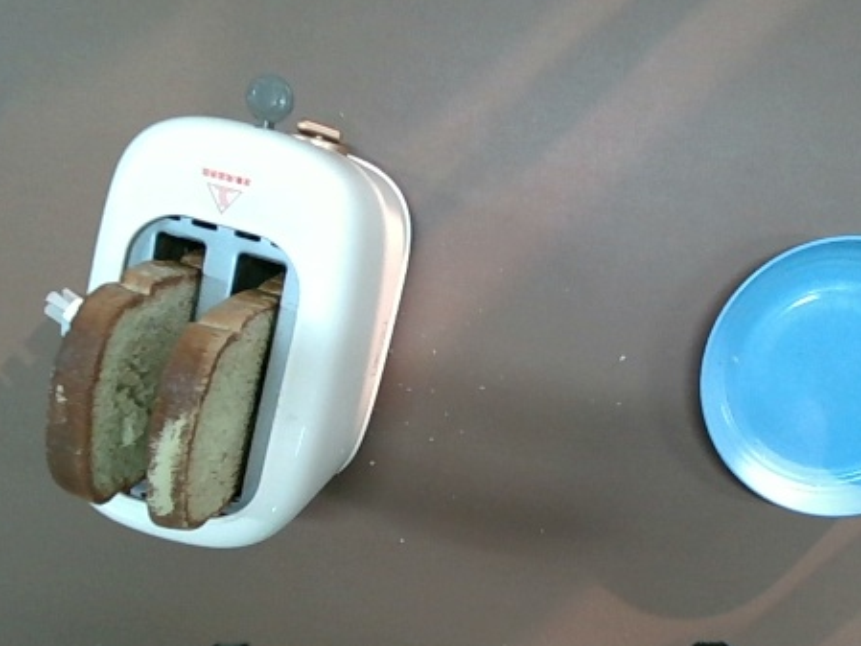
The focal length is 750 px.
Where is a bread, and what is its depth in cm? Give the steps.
Pixel: (129, 321)
Opposite edges: (76, 492), (146, 263)
Span in the image = sqrt((146 - 76)^2 + (492 - 263)^2) = 239 px
True span ≈ 10.8 cm
Distance from the camera = focal length * true span / span in the image = 750 * 10.8 / 239 = 33.9 cm
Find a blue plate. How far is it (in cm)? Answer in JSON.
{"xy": [846, 357], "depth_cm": 53.4}
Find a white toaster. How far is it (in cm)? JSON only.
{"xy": [271, 200], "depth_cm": 36.2}
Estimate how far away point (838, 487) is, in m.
0.546
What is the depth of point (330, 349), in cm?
38.5
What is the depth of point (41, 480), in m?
0.560
